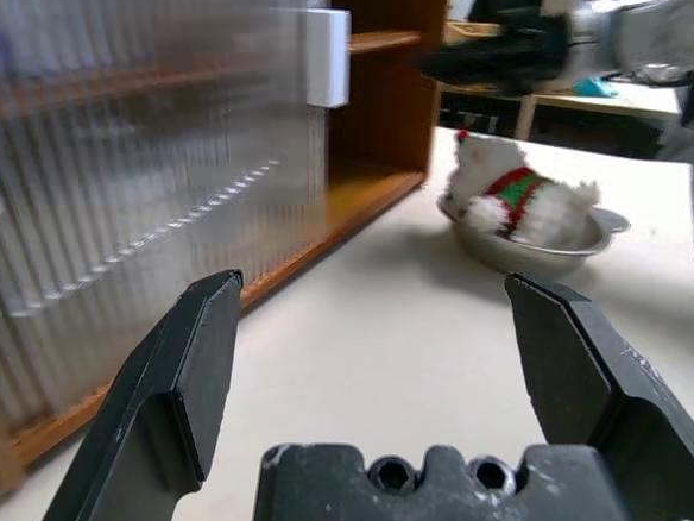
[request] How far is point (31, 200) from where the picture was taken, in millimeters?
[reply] 201 millimeters.
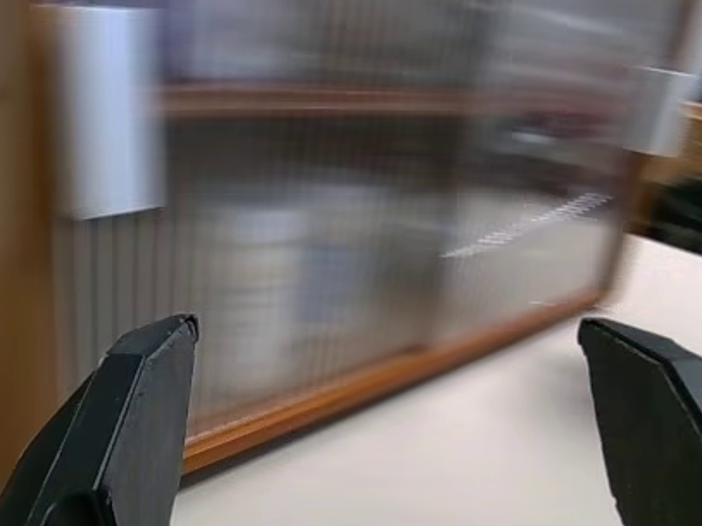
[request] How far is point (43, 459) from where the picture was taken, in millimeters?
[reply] 69 millimeters.
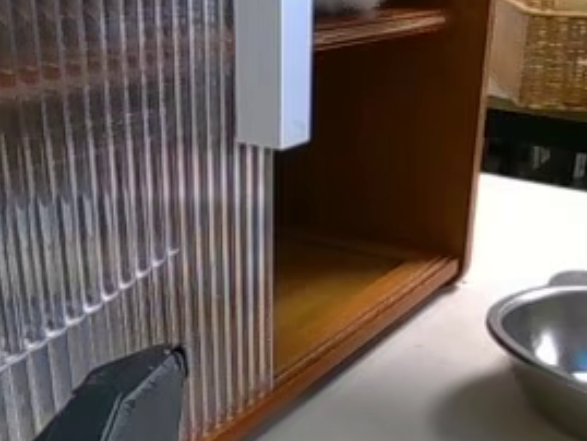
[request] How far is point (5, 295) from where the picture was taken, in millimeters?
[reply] 263 millimeters.
